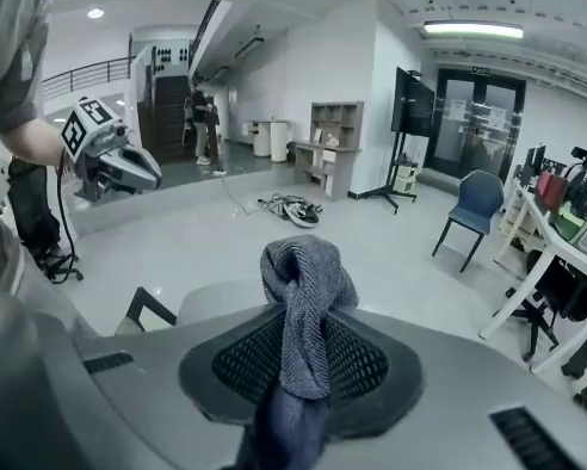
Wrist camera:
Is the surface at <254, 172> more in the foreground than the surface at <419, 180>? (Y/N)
Y
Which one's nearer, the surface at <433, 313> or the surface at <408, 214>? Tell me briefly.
Closer: the surface at <433, 313>
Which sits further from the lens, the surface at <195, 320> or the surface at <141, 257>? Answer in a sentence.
The surface at <141, 257> is more distant.
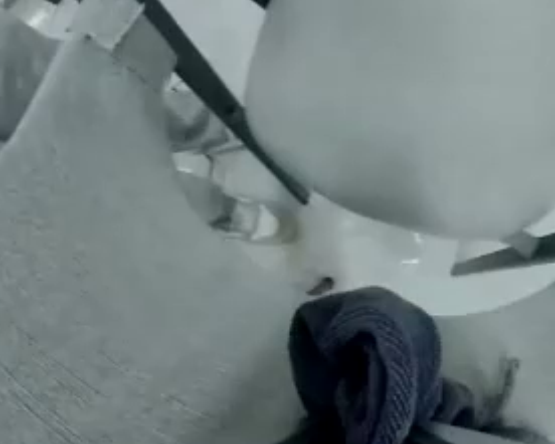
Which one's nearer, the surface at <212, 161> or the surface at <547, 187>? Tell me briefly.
Closer: the surface at <547, 187>
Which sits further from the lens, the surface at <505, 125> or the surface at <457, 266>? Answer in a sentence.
The surface at <457, 266> is more distant.
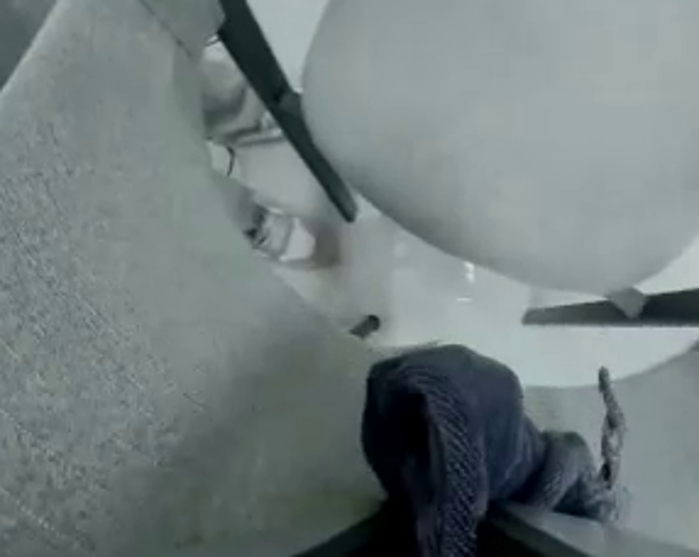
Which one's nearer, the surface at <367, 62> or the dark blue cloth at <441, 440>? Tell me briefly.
Closer: the dark blue cloth at <441, 440>
